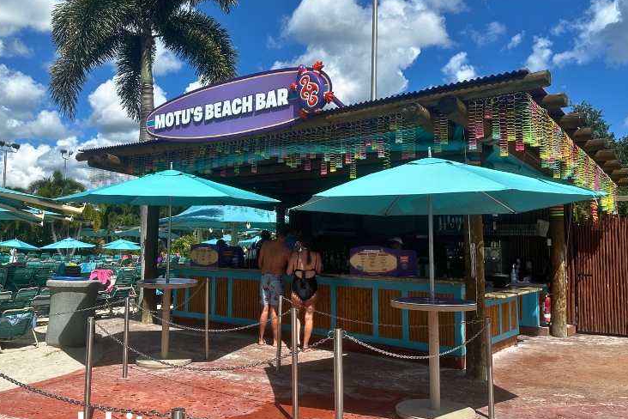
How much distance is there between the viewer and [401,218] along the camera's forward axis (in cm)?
1176

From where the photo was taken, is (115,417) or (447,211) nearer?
(115,417)

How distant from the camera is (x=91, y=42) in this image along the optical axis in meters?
14.8

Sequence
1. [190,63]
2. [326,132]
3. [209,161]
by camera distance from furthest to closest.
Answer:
[190,63]
[209,161]
[326,132]

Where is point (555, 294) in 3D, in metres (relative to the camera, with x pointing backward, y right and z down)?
(-9.53, 4.28, 1.51)

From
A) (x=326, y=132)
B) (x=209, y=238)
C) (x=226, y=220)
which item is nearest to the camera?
(x=326, y=132)

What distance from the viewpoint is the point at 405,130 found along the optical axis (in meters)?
6.93

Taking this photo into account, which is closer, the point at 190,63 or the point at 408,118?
the point at 408,118

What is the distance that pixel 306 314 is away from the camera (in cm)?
782

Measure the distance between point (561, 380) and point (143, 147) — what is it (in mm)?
7618

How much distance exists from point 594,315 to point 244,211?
7.83m

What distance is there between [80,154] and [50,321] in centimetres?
342

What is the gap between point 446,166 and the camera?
4.87m

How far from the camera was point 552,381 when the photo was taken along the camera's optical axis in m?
6.31

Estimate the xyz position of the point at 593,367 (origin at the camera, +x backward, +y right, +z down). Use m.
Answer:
(-7.08, 3.65, 2.07)

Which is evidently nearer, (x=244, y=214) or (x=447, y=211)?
(x=447, y=211)

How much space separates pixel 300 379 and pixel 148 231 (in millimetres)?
5467

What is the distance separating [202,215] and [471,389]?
8229 mm

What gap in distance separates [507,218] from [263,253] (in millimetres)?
5292

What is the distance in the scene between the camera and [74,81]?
50.4 ft

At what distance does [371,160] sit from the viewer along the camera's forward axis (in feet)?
29.6

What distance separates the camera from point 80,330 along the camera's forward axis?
8101 millimetres

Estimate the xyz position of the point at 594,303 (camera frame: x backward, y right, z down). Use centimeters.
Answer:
(-971, 505, 169)
